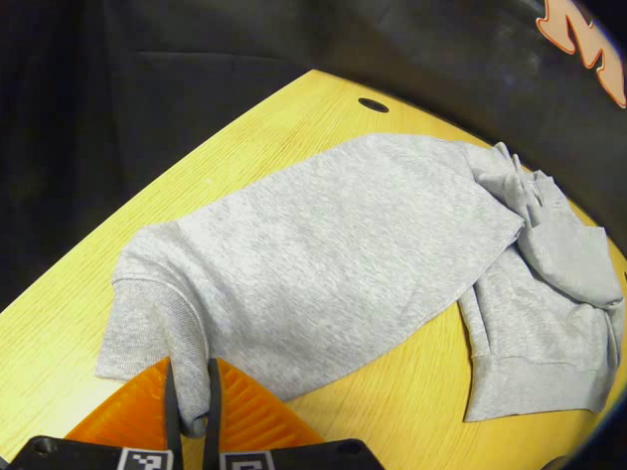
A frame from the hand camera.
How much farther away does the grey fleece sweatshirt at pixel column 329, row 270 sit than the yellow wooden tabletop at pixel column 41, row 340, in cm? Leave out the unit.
8.1
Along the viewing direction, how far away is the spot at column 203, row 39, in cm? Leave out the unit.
44.0
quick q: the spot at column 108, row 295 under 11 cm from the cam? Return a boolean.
False
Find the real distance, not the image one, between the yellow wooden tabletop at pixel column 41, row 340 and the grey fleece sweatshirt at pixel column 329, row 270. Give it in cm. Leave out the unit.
17.0
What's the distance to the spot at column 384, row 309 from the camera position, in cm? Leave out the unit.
18.6
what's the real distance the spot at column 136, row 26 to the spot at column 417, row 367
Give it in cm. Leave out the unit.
63.8
